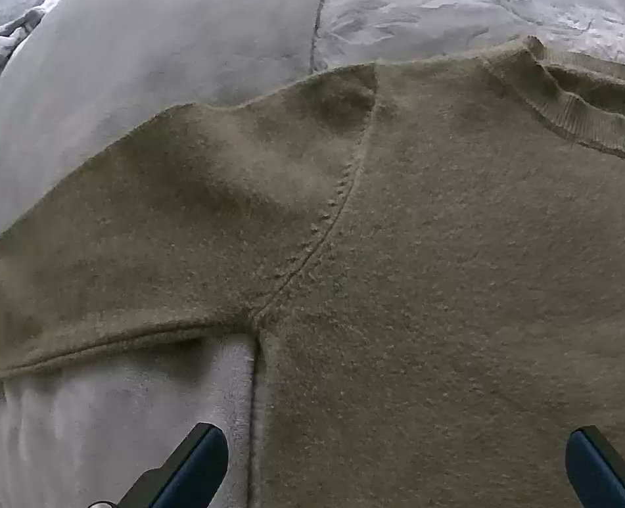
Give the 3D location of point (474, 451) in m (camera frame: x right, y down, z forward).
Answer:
(0.072, 0.089, 0.158)

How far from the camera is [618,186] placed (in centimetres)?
18.3

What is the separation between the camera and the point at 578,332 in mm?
164

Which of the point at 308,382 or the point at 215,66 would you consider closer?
the point at 308,382

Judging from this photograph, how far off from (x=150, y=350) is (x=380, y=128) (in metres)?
0.180

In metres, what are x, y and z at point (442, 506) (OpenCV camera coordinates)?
(0.056, 0.114, 0.151)

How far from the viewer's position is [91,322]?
222 mm

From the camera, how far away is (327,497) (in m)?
0.165

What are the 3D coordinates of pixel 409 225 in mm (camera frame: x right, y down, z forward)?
(49, -15, 202)

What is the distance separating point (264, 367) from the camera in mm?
196

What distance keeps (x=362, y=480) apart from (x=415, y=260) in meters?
0.109

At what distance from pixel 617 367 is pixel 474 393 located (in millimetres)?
77

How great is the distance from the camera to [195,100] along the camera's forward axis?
0.260 meters

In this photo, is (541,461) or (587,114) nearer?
(541,461)

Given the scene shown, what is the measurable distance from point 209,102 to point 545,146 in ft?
0.703

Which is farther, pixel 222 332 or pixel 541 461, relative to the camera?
pixel 222 332

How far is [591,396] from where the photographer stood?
151 millimetres

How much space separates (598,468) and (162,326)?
0.680 ft

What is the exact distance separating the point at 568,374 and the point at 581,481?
0.097m

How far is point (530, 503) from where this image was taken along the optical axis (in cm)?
14.0

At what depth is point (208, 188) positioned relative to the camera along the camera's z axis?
232mm
